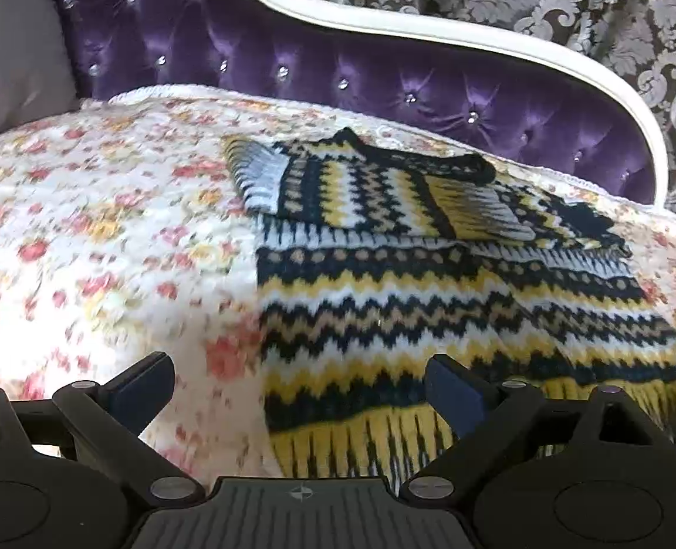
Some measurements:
- sensor-to-spot at pixel [661, 159] distance (mm): 593
- foreground pick, the spot at pixel [507, 440] vs the spot at pixel [574, 379]: spot at pixel [507, 440]
- the spot at pixel [97, 395] depth (mm): 90
